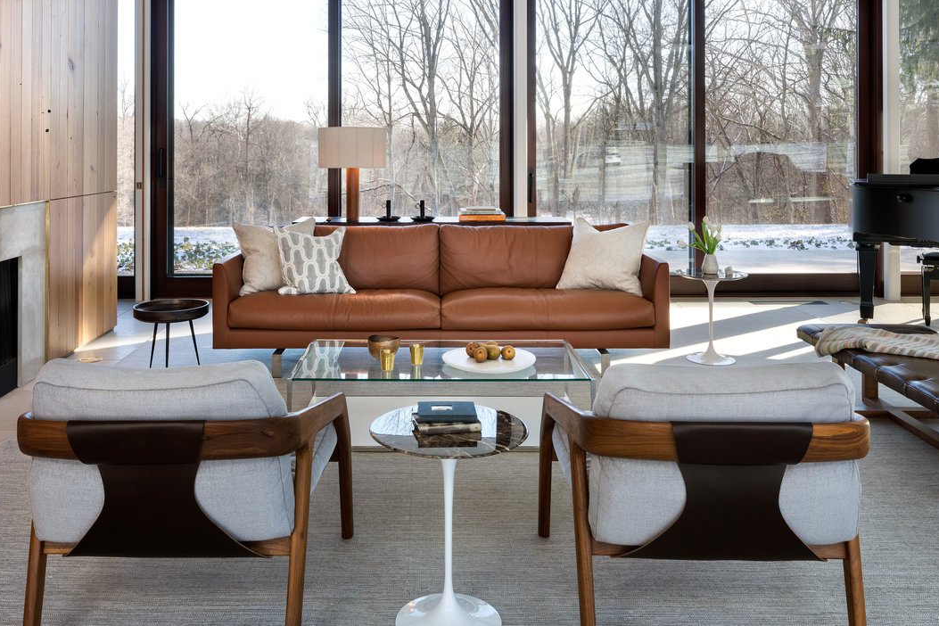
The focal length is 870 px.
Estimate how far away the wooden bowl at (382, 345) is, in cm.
342.0
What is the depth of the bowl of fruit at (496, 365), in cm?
328.3
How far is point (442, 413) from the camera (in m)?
2.469
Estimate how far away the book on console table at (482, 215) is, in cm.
625.6
